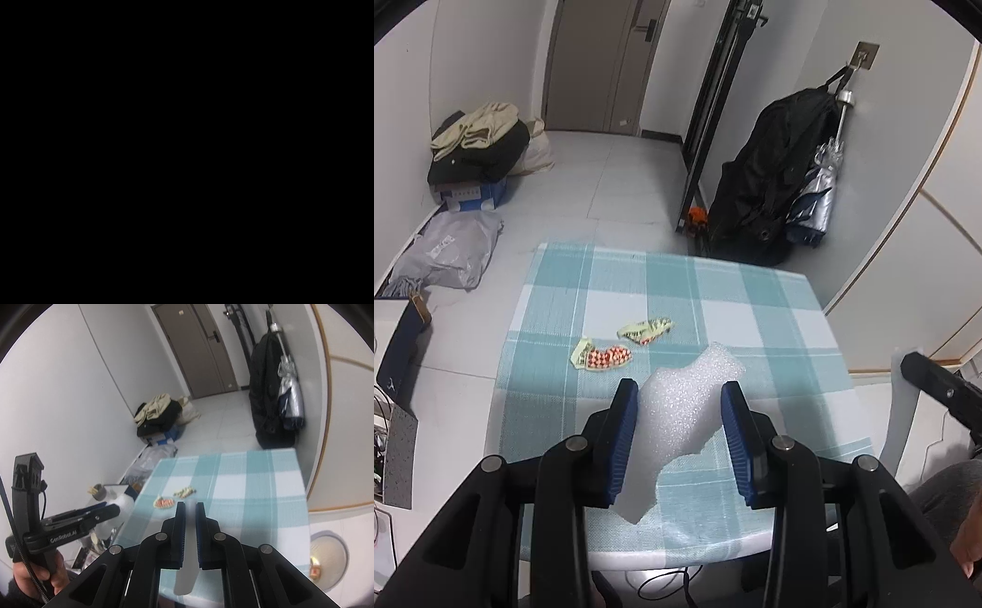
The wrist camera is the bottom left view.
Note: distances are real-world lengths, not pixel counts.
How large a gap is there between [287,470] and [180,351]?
2.508 metres

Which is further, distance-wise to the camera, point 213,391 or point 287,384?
point 213,391

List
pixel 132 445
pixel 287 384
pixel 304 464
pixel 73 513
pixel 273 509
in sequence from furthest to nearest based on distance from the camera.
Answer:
pixel 132 445 → pixel 304 464 → pixel 287 384 → pixel 273 509 → pixel 73 513

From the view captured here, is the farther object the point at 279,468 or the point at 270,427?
the point at 270,427

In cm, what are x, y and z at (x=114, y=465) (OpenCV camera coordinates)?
(-61.8, 6.7, 116.4)

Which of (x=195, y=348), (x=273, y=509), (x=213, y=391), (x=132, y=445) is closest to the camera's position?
(x=273, y=509)

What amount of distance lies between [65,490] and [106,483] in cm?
37.6

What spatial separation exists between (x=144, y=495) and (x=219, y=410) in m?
1.626

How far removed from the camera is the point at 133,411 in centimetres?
141.6

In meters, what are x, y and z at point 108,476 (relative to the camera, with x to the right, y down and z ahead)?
(-0.648, 0.156, 1.099)

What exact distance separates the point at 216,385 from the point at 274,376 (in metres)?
2.162

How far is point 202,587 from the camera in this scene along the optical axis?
0.180 metres

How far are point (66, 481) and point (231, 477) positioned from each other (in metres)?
1.037

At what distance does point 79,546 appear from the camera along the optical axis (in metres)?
0.734

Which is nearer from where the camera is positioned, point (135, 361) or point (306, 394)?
point (306, 394)

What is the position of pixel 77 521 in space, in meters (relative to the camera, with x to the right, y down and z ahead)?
(-0.112, 0.063, 0.111)

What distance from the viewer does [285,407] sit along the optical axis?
346 millimetres

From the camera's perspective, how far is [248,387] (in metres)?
2.110

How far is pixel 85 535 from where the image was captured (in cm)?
11.2

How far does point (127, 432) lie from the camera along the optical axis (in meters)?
1.331

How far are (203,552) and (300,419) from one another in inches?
17.44

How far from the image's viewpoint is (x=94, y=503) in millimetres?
874

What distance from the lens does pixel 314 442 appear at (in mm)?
291
